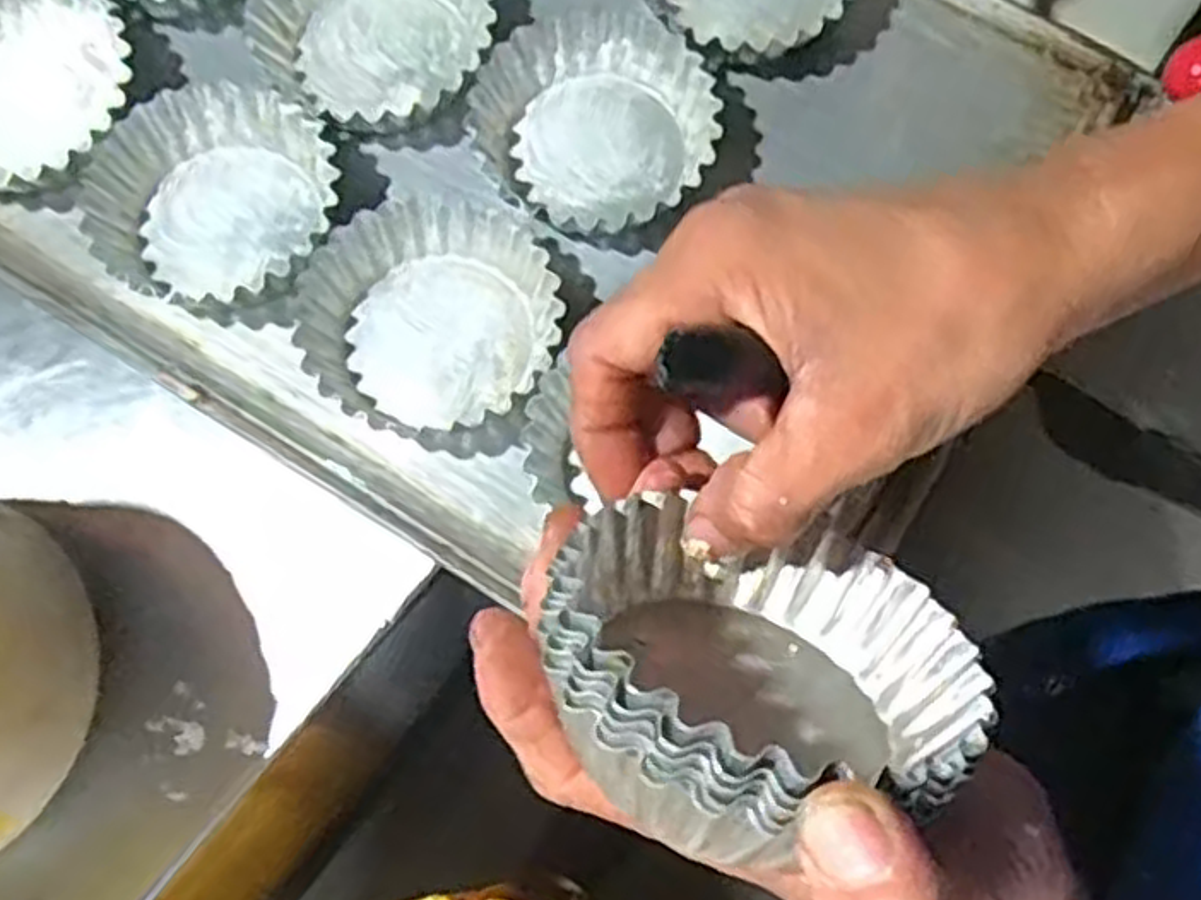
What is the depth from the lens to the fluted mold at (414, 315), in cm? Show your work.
Opposite edges: (298, 313), (564, 313)
Physical span across the view ≈ 10.5 cm
Apparent span = 564 - 298 = 266 px
Focal length ≈ 1070 px
Distance = focal length × physical span / apparent span = 1070 × 10.5 / 266 = 42.2 cm
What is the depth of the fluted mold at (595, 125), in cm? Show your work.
Opposite edges: (469, 125), (721, 125)
Physical span across the view ≈ 10.5 cm
Apparent span = 721 - 469 = 252 px
Distance = focal length × physical span / apparent span = 1070 × 10.5 / 252 = 44.6 cm
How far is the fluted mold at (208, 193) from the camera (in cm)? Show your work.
Opposite edges: (78, 195), (337, 195)
Physical span across the view ≈ 10.6 cm
Apparent span = 337 - 78 = 259 px
Distance = focal length × physical span / apparent span = 1070 × 10.6 / 259 = 43.8 cm
